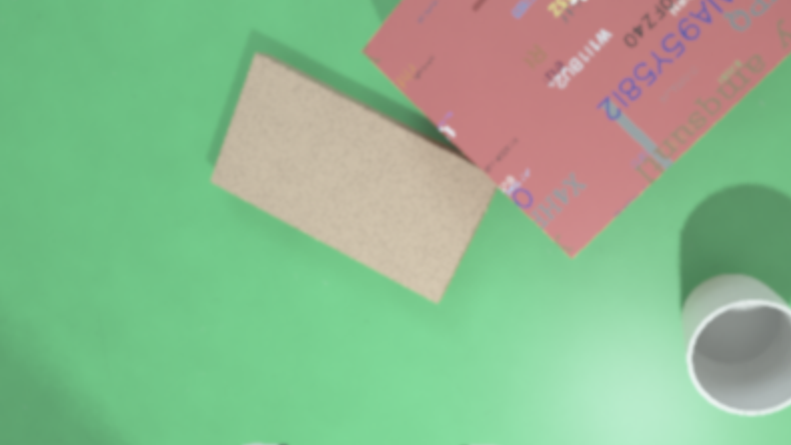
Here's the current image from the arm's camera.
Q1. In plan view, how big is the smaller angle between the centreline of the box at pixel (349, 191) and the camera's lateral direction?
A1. 25 degrees

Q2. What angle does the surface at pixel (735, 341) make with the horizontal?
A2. 0 degrees

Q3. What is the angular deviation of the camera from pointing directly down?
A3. 18 degrees

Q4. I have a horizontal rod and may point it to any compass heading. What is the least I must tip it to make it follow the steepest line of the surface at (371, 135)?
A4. 0 degrees

